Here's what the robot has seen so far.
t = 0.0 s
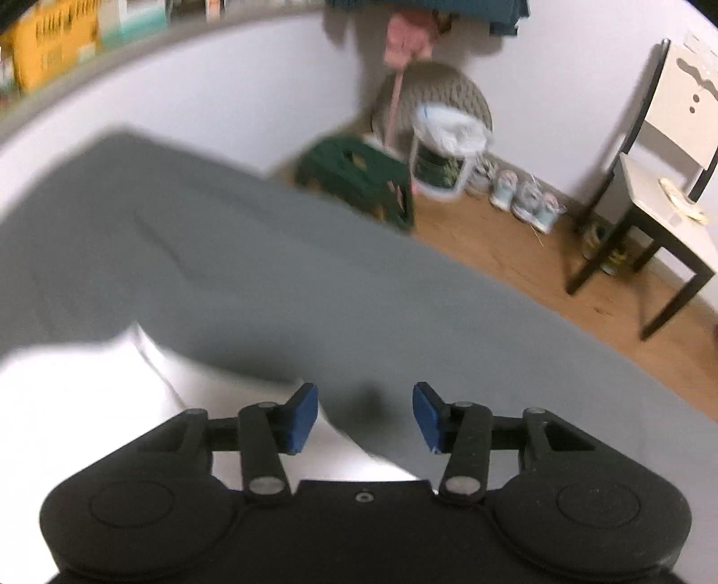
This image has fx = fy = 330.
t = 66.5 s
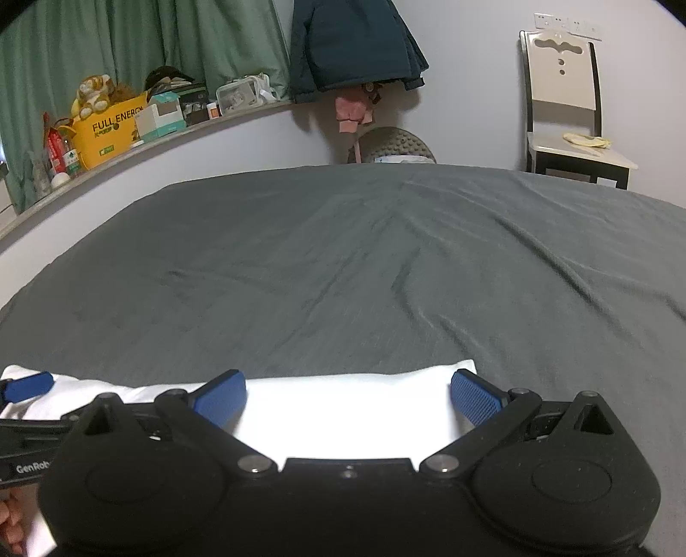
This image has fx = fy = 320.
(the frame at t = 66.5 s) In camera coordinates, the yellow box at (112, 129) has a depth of 85.5 centimetres.
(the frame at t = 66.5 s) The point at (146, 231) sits 49.6 centimetres from the camera.
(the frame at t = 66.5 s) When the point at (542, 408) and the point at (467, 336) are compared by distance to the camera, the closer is the point at (542, 408).
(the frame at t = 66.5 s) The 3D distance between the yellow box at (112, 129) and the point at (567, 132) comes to 197.1 centimetres.
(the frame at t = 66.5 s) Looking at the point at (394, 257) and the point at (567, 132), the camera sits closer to the point at (394, 257).
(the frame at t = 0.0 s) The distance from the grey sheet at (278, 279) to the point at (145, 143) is 34.4 centimetres.
